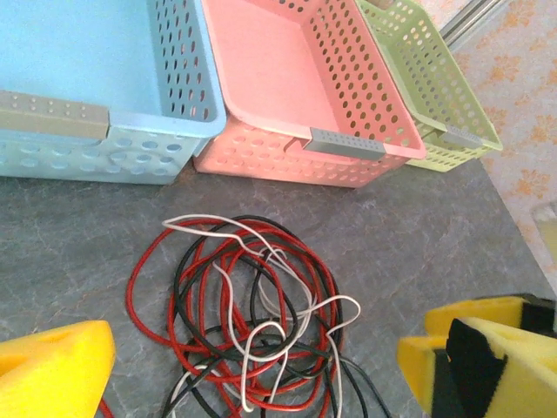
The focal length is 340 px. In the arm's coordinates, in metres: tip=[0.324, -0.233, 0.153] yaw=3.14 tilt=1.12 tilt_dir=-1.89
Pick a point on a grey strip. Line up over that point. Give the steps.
Grey strip: at (325, 141)
Where the gripper would land: (147, 384)
Offset right in the picture ≈ 0.074 m
Offset up in the picture ≈ 0.152 m
Picture right, in the arm's axes = (cos(yaw), sin(yaw)) = (cos(3.14), sin(3.14)) = (-1.000, 0.002)
Picture up, in the arm's axes = (-sin(yaw), cos(yaw)) = (-0.002, -1.000)
Move = offset right × picture right + offset up × picture up = 0.074 × (-1.000, 0.002) + 0.152 × (-0.002, -1.000) = (-0.074, -0.152) m
Goal = tip + move = (0.324, -0.233) + (-0.074, -0.152) = (0.250, -0.385) m
Distance to move = √((-0.074)² + (-0.152)²) = 0.169 m
Lined up before moving (within 0.02 m)? 0.169 ≥ 0.02, so no
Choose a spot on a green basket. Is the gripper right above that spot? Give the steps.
Green basket: at (457, 131)
Where the gripper would land: (147, 384)
Offset right in the picture ≈ 0.270 m
Offset up in the picture ≈ 0.263 m
Picture right, in the arm's axes = (cos(yaw), sin(yaw)) = (cos(3.14), sin(3.14)) = (-1.000, 0.002)
Picture up, in the arm's axes = (-sin(yaw), cos(yaw)) = (-0.002, -1.000)
Move = offset right × picture right + offset up × picture up = 0.270 × (-1.000, 0.002) + 0.263 × (-0.002, -1.000) = (-0.271, -0.262) m
Goal = tip + move = (0.324, -0.233) + (-0.271, -0.262) = (0.053, -0.495) m
Distance to move = √((-0.271)² + (-0.262)²) = 0.377 m
Lined up (within 0.02 m)? 0.377 ≥ 0.02, so no
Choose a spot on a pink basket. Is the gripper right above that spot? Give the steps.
Pink basket: at (305, 76)
Where the gripper would land: (147, 384)
Offset right in the picture ≈ 0.120 m
Offset up in the picture ≈ 0.348 m
Picture right, in the arm's axes = (cos(yaw), sin(yaw)) = (cos(3.14), sin(3.14)) = (-1.000, 0.002)
Picture up, in the arm's axes = (-sin(yaw), cos(yaw)) = (-0.002, -1.000)
Move = offset right × picture right + offset up × picture up = 0.120 × (-1.000, 0.002) + 0.348 × (-0.002, -1.000) = (-0.121, -0.348) m
Goal = tip + move = (0.324, -0.233) + (-0.121, -0.348) = (0.203, -0.581) m
Distance to move = √((-0.121)² + (-0.348)²) = 0.368 m
Lined up (within 0.02 m)? 0.368 ≥ 0.02, so no
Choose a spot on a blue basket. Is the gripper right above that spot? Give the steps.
Blue basket: at (110, 97)
Where the gripper would land: (147, 384)
Offset right in the picture ≈ -0.068 m
Offset up in the picture ≈ 0.194 m
Picture right, in the arm's axes = (cos(yaw), sin(yaw)) = (cos(3.14), sin(3.14)) = (-1.000, 0.002)
Picture up, in the arm's axes = (-sin(yaw), cos(yaw)) = (-0.002, -1.000)
Move = offset right × picture right + offset up × picture up = -0.068 × (-1.000, 0.002) + 0.194 × (-0.002, -1.000) = (0.068, -0.194) m
Goal = tip + move = (0.324, -0.233) + (0.068, -0.194) = (0.392, -0.427) m
Distance to move = √(0.068² + (-0.194)²) = 0.206 m
Lined up (within 0.02 m)? 0.206 ≥ 0.02, so no
